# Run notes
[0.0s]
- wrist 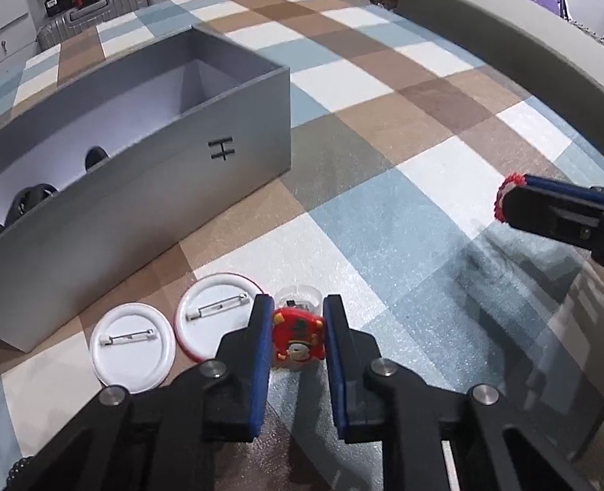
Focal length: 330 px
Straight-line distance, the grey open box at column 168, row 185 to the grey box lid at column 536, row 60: 38.0 centimeters.
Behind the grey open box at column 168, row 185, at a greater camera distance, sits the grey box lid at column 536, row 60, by 12.6 centimeters.
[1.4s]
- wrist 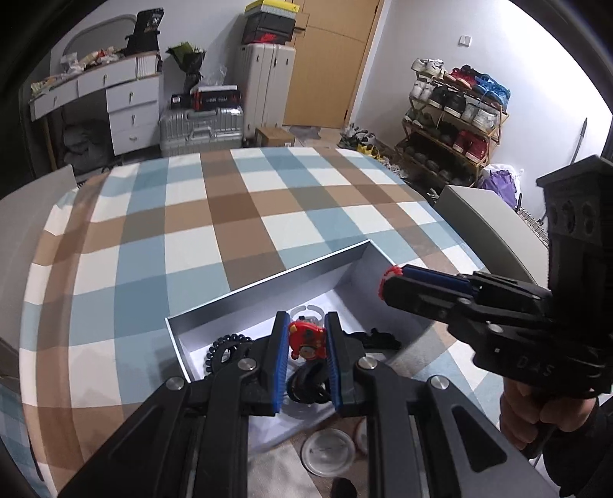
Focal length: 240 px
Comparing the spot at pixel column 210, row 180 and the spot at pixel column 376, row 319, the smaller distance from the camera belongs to the spot at pixel column 376, row 319.
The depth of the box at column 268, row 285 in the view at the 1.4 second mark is 16.5 centimeters.
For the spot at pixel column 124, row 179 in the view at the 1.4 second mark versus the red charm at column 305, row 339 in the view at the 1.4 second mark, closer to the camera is the red charm at column 305, row 339 in the view at the 1.4 second mark.
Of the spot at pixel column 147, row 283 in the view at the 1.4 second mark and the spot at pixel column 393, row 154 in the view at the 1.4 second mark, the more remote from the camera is the spot at pixel column 393, row 154 in the view at the 1.4 second mark.
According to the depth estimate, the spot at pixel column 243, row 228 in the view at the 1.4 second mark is 28.1 centimeters from the camera.
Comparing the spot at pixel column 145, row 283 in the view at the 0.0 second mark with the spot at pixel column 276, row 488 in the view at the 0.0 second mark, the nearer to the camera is the spot at pixel column 276, row 488 in the view at the 0.0 second mark.
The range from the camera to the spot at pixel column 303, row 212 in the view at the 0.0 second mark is 16.9 centimeters.
